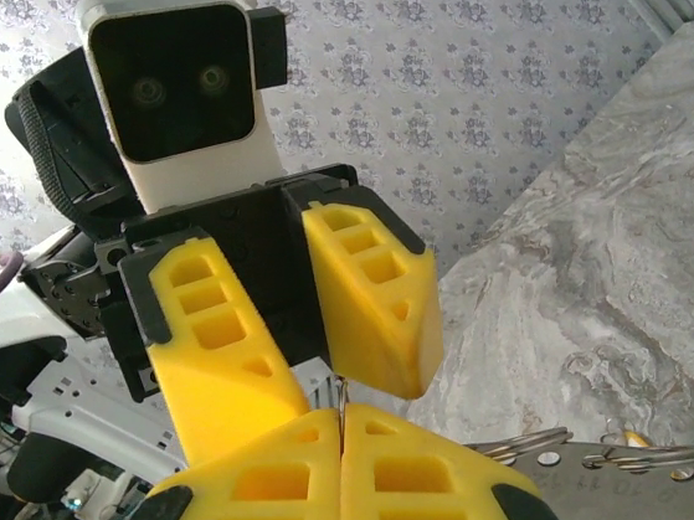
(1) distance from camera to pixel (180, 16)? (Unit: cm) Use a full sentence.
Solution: The distance from the camera to pixel (180, 16) is 12.7 centimeters.
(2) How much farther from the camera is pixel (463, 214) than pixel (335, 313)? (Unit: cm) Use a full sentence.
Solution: The distance from the camera to pixel (463, 214) exceeds that to pixel (335, 313) by 60.8 centimeters.
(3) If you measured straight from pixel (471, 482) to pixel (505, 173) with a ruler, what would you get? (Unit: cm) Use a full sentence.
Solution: A straight line from pixel (471, 482) to pixel (505, 173) would be 72.9 centimeters long.
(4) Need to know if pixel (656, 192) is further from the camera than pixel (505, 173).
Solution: no
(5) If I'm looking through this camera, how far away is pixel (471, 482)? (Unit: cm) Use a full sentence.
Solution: Pixel (471, 482) is at a depth of 6.5 centimeters.
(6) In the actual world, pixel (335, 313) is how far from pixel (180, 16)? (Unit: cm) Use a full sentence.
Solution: Pixel (180, 16) lies at a distance from pixel (335, 313) of about 9.2 centimeters.
